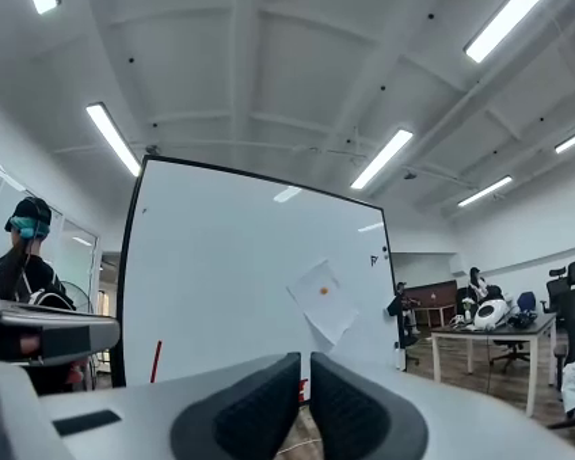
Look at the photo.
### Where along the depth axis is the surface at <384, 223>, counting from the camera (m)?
Approximately 1.177m.

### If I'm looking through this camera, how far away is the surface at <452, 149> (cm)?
Approximately 310.3cm.

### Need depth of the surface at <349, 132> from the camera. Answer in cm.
Approximately 319.6cm.

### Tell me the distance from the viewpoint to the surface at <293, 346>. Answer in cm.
Approximately 68.2cm.

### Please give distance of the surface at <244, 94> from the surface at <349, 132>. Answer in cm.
Approximately 173.3cm.

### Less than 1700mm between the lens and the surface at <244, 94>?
No.

